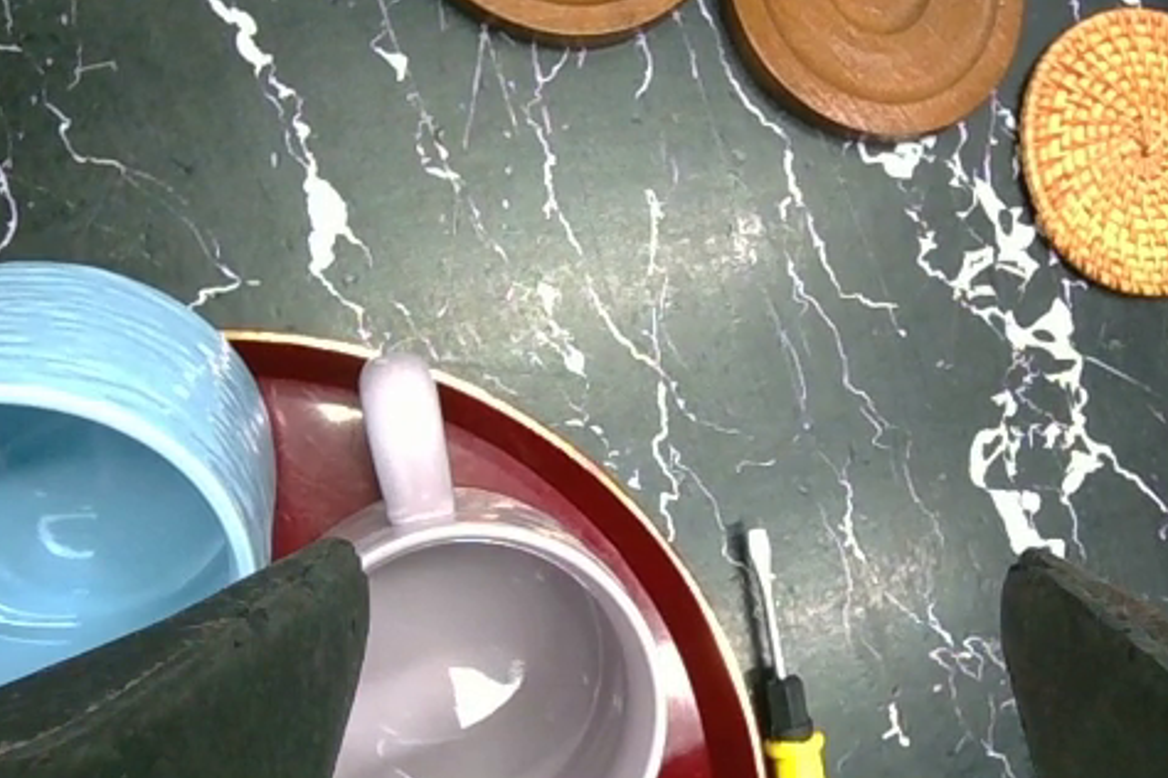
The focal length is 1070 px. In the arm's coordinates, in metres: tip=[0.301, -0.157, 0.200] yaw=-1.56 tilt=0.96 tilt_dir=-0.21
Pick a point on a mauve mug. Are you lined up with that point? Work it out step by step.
Mauve mug: pixel (496, 771)
Where the gripper would land if lowered vertically: (559, 528)
Offset right in the picture ≈ -0.009 m
Offset up in the picture ≈ -0.064 m
Picture right, in the arm's axes = (cos(yaw), sin(yaw)) = (cos(-1.56), sin(-1.56)) = (0.011, -1.000)
Picture up, in the arm's axes = (-sin(yaw), cos(yaw)) = (1.000, 0.011)
Move = offset right * picture right + offset up * picture up = -0.009 * (0.011, -1.000) + (-0.064) * (1.000, 0.011) = (-0.064, 0.008) m
Target = tip + move = (0.301, -0.157) + (-0.064, 0.008) = (0.237, -0.149) m
Distance to move = sqrt((-0.064)^2 + 0.008^2) = 0.064 m
Lined up (within 0.02 m)? 0.064 >= 0.02, so no
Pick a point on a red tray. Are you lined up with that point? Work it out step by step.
Red tray: pixel (511, 459)
Where the gripper would land if lowered vertically: (559, 528)
Offset right in the picture ≈ -0.001 m
Offset up in the picture ≈ 0.017 m
Picture right, in the arm's axes = (cos(yaw), sin(yaw)) = (cos(-1.56), sin(-1.56)) = (0.011, -1.000)
Picture up, in the arm's axes = (-sin(yaw), cos(yaw)) = (1.000, 0.011)
Move = offset right * picture right + offset up * picture up = -0.001 * (0.011, -1.000) + 0.017 * (1.000, 0.011) = (0.017, 0.001) m
Target = tip + move = (0.301, -0.157) + (0.017, 0.001) = (0.318, -0.156) m
Distance to move = sqrt(0.017^2 + 0.001^2) = 0.017 m
Lined up (within 0.02 m)? 0.017 < 0.02, so yes
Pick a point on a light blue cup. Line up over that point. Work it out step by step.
Light blue cup: pixel (1, 496)
Where the gripper would land if lowered vertically: (559, 528)
Offset right in the picture ≈ -0.131 m
Offset up in the picture ≈ 0.006 m
Picture right, in the arm's axes = (cos(yaw), sin(yaw)) = (cos(-1.56), sin(-1.56)) = (0.011, -1.000)
Picture up, in the arm's axes = (-sin(yaw), cos(yaw)) = (1.000, 0.011)
Move = offset right * picture right + offset up * picture up = -0.131 * (0.011, -1.000) + 0.006 * (1.000, 0.011) = (0.005, 0.131) m
Target = tip + move = (0.301, -0.157) + (0.005, 0.131) = (0.306, -0.026) m
Distance to move = sqrt(0.005^2 + 0.131^2) = 0.131 m
Lined up to begin with (within 0.02 m)? 0.131 >= 0.02, so no
